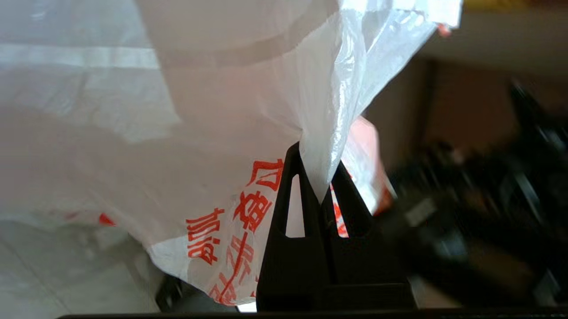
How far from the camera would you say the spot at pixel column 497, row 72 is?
In this image, the depth of the spot at pixel column 497, row 72 is roughly 719 mm.
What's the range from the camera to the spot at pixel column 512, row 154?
The spot at pixel column 512, row 154 sits 492 mm from the camera.
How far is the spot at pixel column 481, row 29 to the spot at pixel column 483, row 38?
The distance separating the spot at pixel column 481, row 29 and the spot at pixel column 483, row 38 is roughly 21 mm.
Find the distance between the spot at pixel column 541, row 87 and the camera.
Judging by eye, the spot at pixel column 541, row 87 is 656 mm from the camera.
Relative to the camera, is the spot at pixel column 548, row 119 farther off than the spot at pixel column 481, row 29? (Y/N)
N
